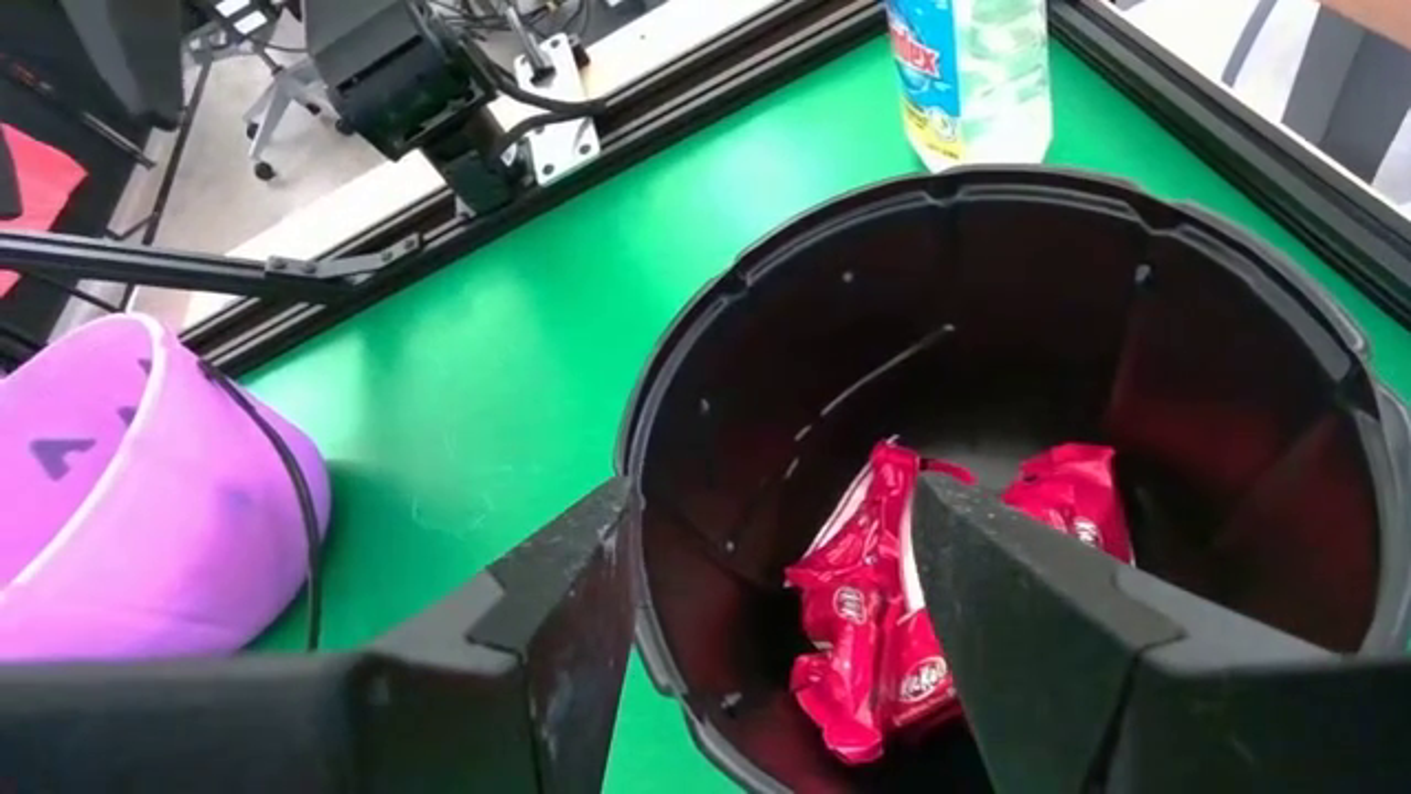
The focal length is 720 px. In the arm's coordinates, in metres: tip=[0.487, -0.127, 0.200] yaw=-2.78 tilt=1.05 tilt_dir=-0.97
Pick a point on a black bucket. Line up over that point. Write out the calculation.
Black bucket: at (997, 312)
Spot straight below the gripper: (919, 722)
Gap right in the image ~ 0.053 m
Gap up in the image ~ 0.119 m
Image right, in the arm's axes = (cos(yaw), sin(yaw)) = (cos(-2.78), sin(-2.78)) = (-0.935, -0.354)
Image up, in the arm's axes = (-sin(yaw), cos(yaw)) = (0.354, -0.935)
Move = gap right * image right + gap up * image up = 0.053 * (-0.935, -0.354) + 0.119 * (0.354, -0.935) = (-0.007, -0.130) m
Target = tip + move = (0.487, -0.127) + (-0.007, -0.130) = (0.480, -0.257) m
Length of the move = sqrt((-0.007)**2 + (-0.130)**2) = 0.130 m
Already lined up (within 0.02 m)? 0.130 >= 0.02, so no
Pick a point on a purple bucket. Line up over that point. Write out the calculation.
Purple bucket: at (155, 548)
Spot straight below the gripper: (919, 722)
Gap right in the image ~ -0.318 m
Gap up in the image ~ 0.086 m
Image right, in the arm's axes = (cos(yaw), sin(yaw)) = (cos(-2.78), sin(-2.78)) = (-0.935, -0.354)
Image up, in the arm's axes = (-sin(yaw), cos(yaw)) = (0.354, -0.935)
Move = gap right * image right + gap up * image up = -0.318 * (-0.935, -0.354) + 0.086 * (0.354, -0.935) = (0.328, 0.032) m
Target = tip + move = (0.487, -0.127) + (0.328, 0.032) = (0.815, -0.095) m
Length of the move = sqrt(0.328**2 + 0.032**2) = 0.330 m
Already lined up (within 0.02 m)? 0.330 >= 0.02, so no
